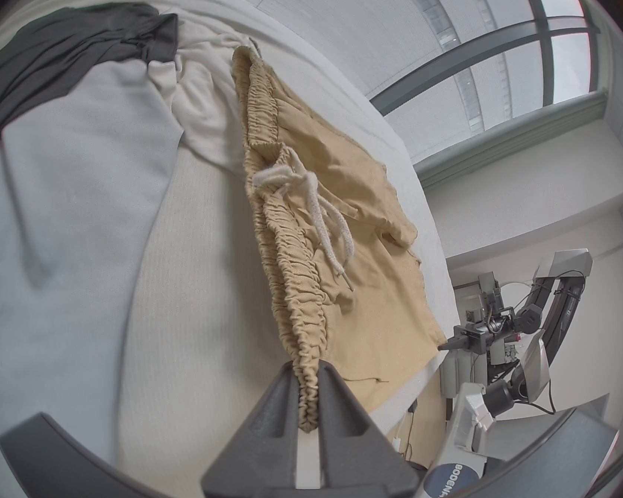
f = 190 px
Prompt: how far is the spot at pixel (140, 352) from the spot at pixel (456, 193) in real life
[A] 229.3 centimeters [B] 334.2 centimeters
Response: A

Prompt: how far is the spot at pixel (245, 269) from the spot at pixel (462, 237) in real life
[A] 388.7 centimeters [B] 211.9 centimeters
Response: B

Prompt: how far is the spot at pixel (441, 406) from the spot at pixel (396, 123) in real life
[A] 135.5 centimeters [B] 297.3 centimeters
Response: B

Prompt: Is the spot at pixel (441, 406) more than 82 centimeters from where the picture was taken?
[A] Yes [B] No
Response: A

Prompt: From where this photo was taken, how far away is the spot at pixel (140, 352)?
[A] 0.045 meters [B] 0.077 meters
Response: B

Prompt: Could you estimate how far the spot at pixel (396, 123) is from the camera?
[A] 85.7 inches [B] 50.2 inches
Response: B

